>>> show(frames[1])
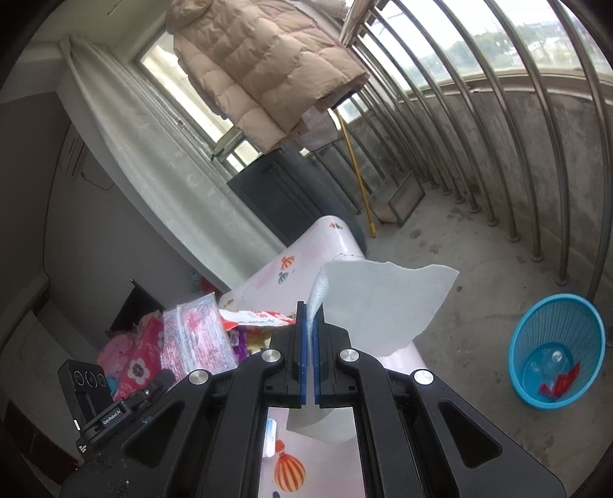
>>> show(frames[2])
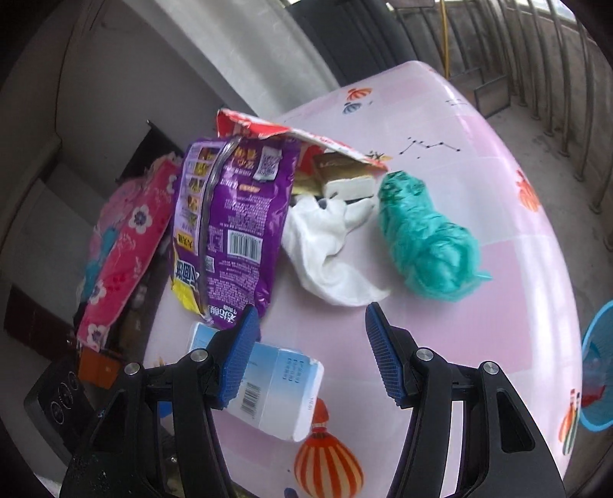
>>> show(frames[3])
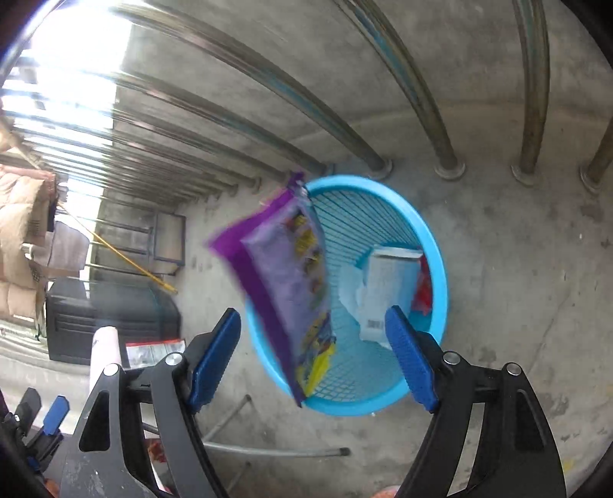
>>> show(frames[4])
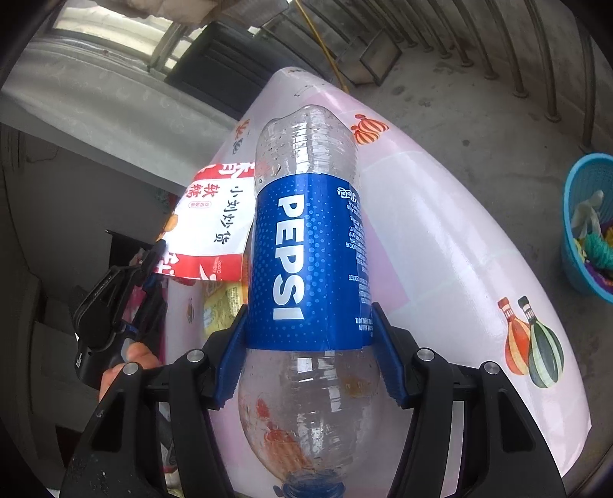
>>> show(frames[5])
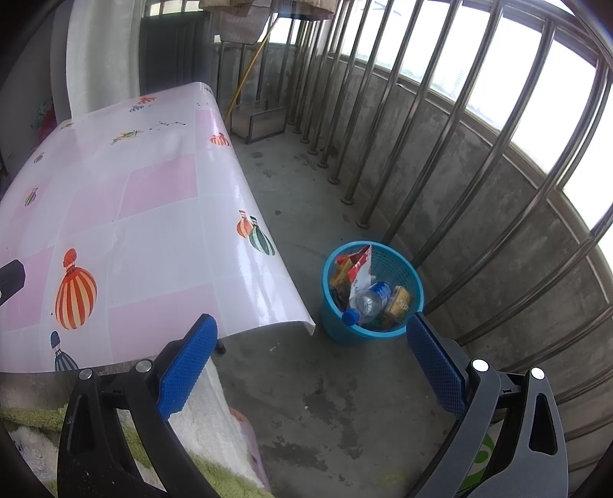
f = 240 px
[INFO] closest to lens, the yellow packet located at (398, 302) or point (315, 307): the yellow packet located at (398, 302)
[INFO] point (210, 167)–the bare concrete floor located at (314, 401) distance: 0.52 meters
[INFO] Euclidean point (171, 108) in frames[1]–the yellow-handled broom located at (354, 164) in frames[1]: 1.41 meters
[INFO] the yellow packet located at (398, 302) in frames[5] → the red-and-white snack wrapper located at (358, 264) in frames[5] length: 0.15 meters
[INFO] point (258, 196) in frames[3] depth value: 0.70 meters
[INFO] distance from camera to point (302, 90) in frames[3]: 0.28 meters
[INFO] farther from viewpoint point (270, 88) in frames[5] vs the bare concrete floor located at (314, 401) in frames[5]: point (270, 88) in frames[5]
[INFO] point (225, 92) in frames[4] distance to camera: 0.75 meters
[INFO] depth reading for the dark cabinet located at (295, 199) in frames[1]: 1.11 meters
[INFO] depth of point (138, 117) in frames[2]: 1.51 meters
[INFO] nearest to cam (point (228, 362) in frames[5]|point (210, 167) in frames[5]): point (210, 167) in frames[5]
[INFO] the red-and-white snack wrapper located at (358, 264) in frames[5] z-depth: 0.43 meters
